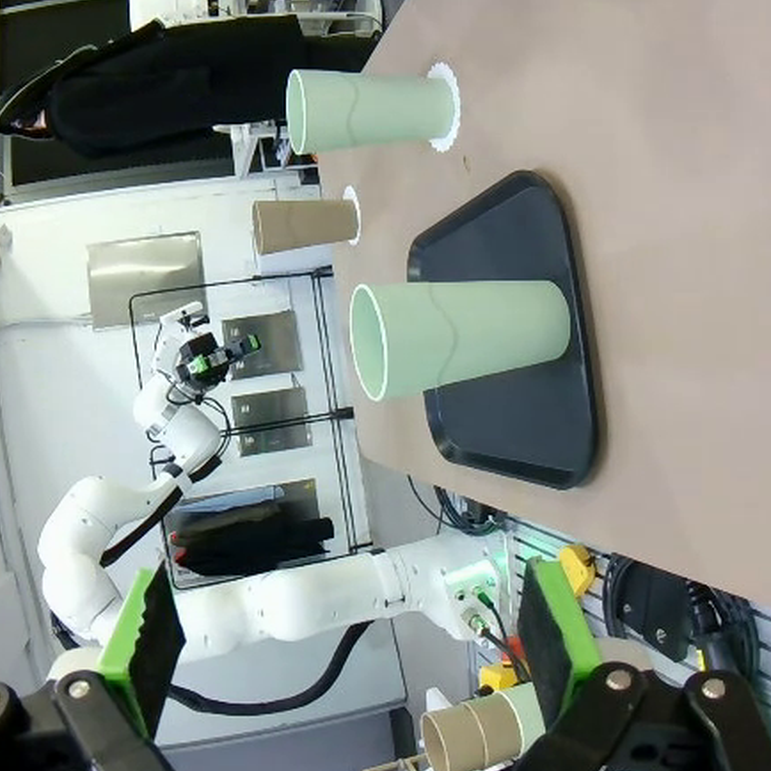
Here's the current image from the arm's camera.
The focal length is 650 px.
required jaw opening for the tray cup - 0.07 metres.
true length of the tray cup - 0.17 metres.
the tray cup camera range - 0.45 metres.
